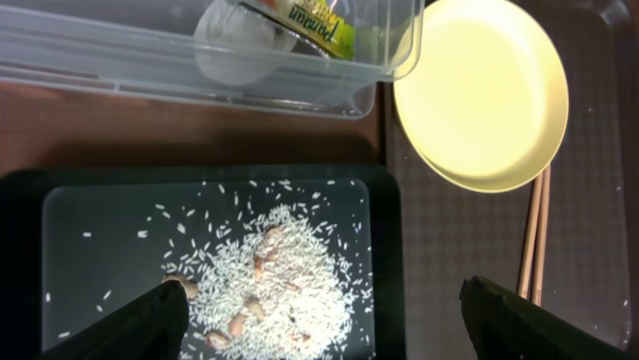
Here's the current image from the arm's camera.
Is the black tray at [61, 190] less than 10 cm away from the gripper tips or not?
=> No.
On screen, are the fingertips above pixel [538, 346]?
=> Yes.
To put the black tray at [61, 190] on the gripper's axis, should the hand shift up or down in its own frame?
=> Down.
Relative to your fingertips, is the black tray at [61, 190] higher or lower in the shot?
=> Higher.
